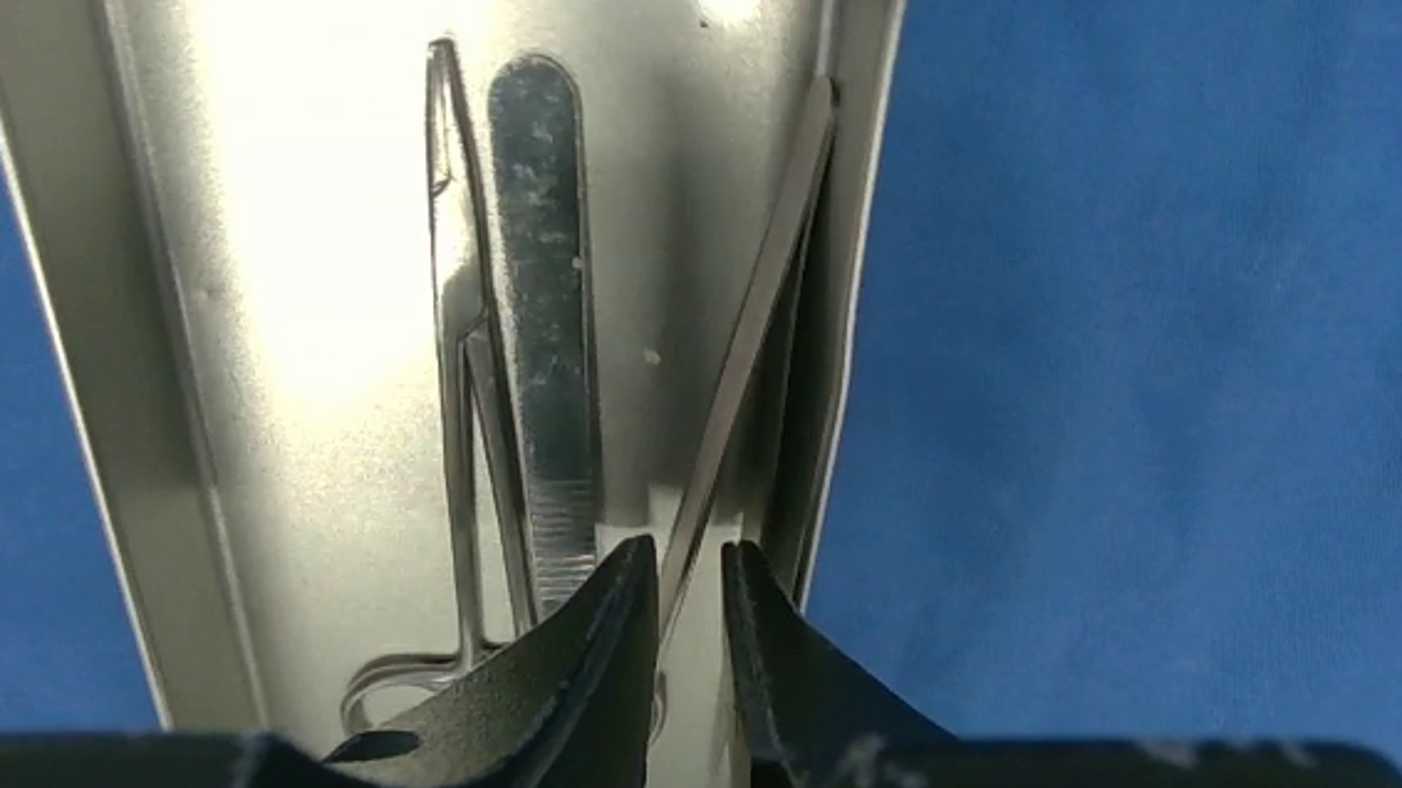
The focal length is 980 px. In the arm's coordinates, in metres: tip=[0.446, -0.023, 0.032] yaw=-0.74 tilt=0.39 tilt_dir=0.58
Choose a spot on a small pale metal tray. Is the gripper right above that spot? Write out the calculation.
Small pale metal tray: at (199, 18)
Where the gripper would land: (690, 530)
Gap right in the picture: about -0.057 m
Gap up in the picture: about 0.076 m
Picture right, in the arm's axes = (cos(yaw), sin(yaw)) = (cos(-0.74), sin(-0.74)) = (0.738, -0.674)
Picture up, in the arm's axes = (-sin(yaw), cos(yaw)) = (0.674, 0.738)
Move = gap right * picture right + gap up * picture up = -0.057 * (0.738, -0.674) + 0.076 * (0.674, 0.738) = (0.009, 0.095) m
Target = tip + move = (0.446, -0.023) + (0.009, 0.095) = (0.455, 0.072) m
Distance to move = sqrt(0.009^2 + 0.095^2) = 0.095 m
Lined up (within 0.02 m)? 0.095 >= 0.02, so no
